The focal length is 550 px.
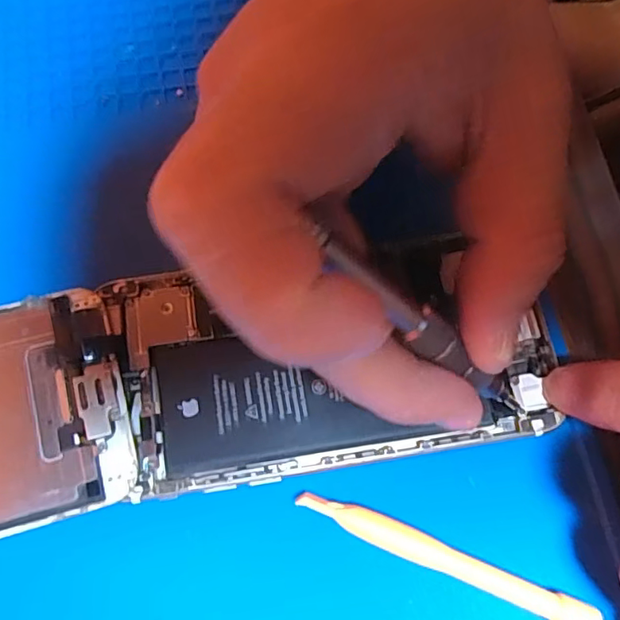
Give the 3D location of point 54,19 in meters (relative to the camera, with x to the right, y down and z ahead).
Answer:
(-0.098, -0.111, 0.212)

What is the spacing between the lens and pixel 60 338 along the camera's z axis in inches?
6.18

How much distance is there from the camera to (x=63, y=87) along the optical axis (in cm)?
20.0

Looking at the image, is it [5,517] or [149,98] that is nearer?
[5,517]

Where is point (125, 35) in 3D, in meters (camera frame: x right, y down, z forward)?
(-0.070, -0.104, 0.211)

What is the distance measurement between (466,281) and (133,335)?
0.098 meters

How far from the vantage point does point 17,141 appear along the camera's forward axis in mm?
192

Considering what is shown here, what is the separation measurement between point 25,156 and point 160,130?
0.156 feet

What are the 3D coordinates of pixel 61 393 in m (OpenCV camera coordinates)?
(-0.070, 0.024, 0.152)

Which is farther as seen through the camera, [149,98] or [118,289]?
[149,98]

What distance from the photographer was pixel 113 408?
150 millimetres

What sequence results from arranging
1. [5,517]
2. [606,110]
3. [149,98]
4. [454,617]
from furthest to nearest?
[606,110]
[149,98]
[454,617]
[5,517]

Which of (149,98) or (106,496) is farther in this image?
(149,98)

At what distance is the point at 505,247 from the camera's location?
11.7 cm

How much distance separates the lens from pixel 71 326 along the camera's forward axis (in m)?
0.159

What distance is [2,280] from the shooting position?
0.171 metres

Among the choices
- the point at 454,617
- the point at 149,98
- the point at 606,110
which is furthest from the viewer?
the point at 606,110

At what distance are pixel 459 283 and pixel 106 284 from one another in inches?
4.15

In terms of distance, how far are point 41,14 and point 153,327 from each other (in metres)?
0.139

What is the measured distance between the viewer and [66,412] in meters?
0.151

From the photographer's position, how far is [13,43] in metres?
0.207

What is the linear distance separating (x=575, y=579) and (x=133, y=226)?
0.543 feet

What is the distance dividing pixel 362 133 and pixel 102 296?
10.6cm
